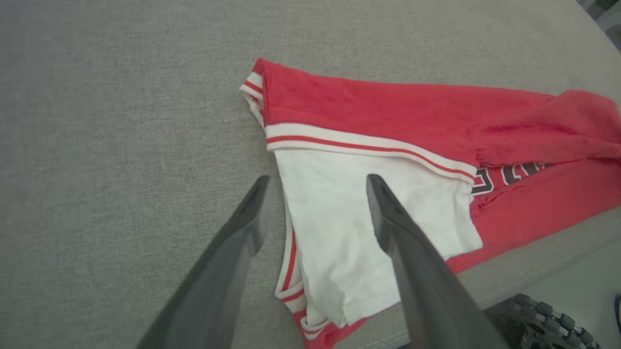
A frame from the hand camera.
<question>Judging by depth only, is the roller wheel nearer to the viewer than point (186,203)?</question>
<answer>No.</answer>
